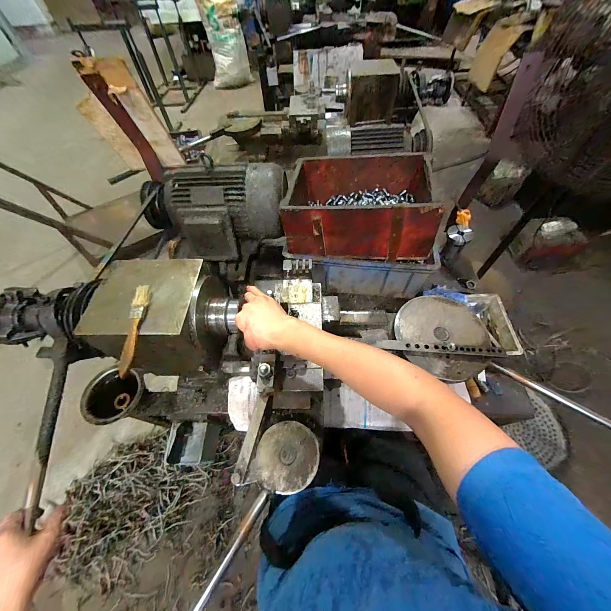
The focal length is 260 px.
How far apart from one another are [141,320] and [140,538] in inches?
46.69

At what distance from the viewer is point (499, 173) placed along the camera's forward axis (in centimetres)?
211.5

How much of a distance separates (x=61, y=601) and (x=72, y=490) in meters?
0.367

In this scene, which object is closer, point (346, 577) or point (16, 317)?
point (346, 577)

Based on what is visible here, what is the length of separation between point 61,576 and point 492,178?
3.454 metres

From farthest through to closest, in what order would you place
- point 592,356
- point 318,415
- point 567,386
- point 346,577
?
point 567,386 > point 592,356 > point 318,415 > point 346,577

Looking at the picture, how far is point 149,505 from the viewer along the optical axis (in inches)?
41.96

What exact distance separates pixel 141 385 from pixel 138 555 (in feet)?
3.079

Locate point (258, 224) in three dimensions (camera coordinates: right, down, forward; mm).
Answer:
(-129, -220, 708)

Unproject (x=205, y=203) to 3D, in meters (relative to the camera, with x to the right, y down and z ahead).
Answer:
(-0.250, -0.255, 0.650)

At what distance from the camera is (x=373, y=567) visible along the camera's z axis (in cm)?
26.9

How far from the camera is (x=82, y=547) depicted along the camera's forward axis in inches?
40.33

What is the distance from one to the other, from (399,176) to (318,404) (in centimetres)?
64.7

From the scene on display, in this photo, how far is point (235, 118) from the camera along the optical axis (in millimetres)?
1165

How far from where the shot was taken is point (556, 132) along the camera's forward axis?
1.699m

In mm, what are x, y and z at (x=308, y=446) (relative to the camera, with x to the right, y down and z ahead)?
(4, 229, 422)

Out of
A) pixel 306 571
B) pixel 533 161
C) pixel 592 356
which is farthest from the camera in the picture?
pixel 533 161

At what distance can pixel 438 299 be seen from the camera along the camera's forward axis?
59.3 centimetres

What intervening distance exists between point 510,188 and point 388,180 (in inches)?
79.66

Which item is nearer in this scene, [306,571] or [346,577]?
[346,577]

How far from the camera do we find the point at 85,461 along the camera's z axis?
120.6cm

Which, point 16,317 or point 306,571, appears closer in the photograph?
point 306,571

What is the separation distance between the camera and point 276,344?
0.396 metres
